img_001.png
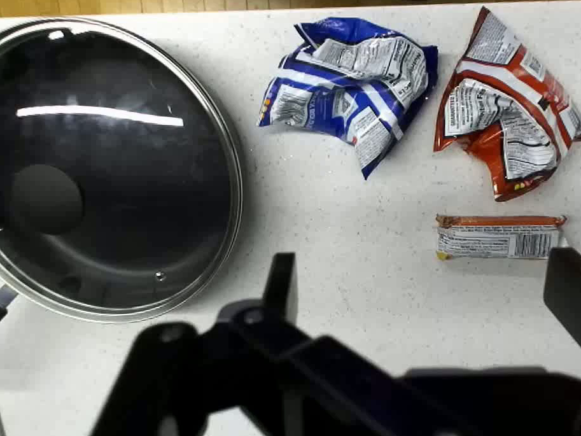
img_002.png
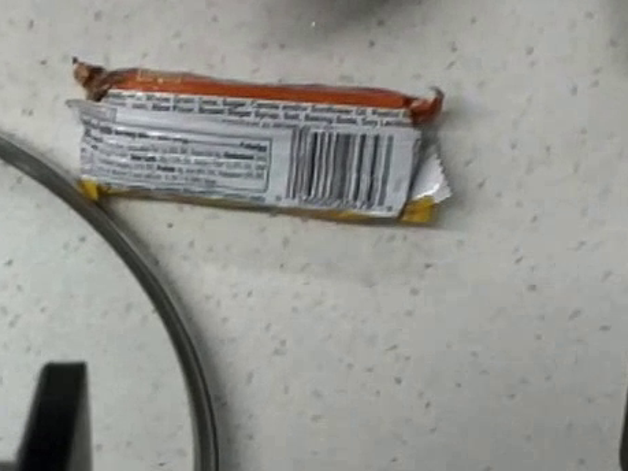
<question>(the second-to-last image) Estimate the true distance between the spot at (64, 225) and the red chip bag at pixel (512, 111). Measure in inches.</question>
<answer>15.2</answer>
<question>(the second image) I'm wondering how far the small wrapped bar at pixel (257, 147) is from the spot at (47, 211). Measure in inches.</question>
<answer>3.2</answer>
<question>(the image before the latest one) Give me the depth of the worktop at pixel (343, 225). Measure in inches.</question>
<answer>18.7</answer>
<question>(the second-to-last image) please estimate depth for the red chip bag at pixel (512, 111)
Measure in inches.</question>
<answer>14.7</answer>
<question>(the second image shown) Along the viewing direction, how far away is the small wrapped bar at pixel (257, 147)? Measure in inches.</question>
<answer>12.7</answer>
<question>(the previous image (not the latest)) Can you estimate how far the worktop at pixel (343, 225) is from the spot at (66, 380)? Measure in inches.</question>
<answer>15.5</answer>
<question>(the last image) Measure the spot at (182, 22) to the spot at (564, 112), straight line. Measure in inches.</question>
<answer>5.1</answer>
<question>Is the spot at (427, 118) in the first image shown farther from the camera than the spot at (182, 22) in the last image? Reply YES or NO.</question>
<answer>YES</answer>
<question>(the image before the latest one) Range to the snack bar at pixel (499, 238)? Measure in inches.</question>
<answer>16.8</answer>
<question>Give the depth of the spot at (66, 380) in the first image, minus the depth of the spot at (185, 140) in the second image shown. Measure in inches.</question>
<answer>10.5</answer>
